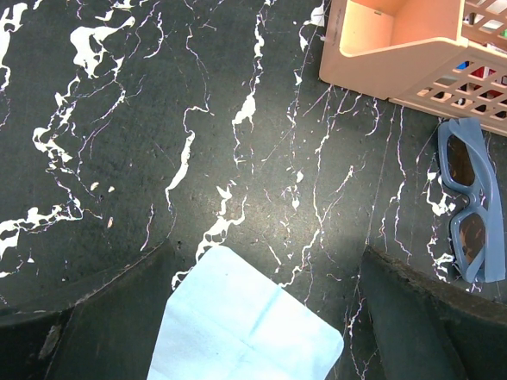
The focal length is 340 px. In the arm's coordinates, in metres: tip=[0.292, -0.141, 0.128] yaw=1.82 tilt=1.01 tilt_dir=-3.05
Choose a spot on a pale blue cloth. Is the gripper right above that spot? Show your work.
Pale blue cloth: pixel (242, 349)
Spot straight below the gripper: (232, 251)
Gap right in the picture ≈ 0.008 m
Gap up in the picture ≈ -0.073 m
Picture right, in the arm's axes = (cos(yaw), sin(yaw)) = (cos(1.82), sin(1.82)) = (-0.247, 0.969)
Picture up, in the arm's axes = (-sin(yaw), cos(yaw)) = (-0.969, -0.247)
Move = gap right × picture right + gap up × picture up = 0.008 × (-0.247, 0.969) + (-0.073) × (-0.969, -0.247) = (0.069, 0.026) m
Target = tip + move = (0.292, -0.141) + (0.069, 0.026) = (0.361, -0.115) m
Distance to move = √(0.069² + 0.026²) = 0.074 m
Lined up (within 0.02 m)? 0.074 ≥ 0.02, so no
